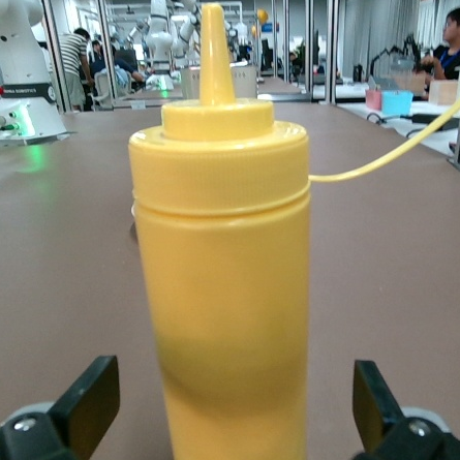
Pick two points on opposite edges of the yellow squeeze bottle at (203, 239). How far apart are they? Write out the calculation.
True span: about 5.6 cm
Opposite edges: (139, 244), (309, 233)
Apparent span = sqrt((309 - 139)^2 + (244 - 233)^2) = 170 px
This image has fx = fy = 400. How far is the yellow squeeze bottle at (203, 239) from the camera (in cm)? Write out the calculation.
Distance from the camera = focal length * true span / apparent span = 400 * 5.6 / 170 = 13.2 cm
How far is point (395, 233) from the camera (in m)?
0.451
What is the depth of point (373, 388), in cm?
12.5
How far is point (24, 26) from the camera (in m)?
1.001
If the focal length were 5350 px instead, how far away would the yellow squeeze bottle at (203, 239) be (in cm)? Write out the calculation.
Distance from the camera = focal length * true span / apparent span = 5350 * 5.6 / 170 = 176.2 cm
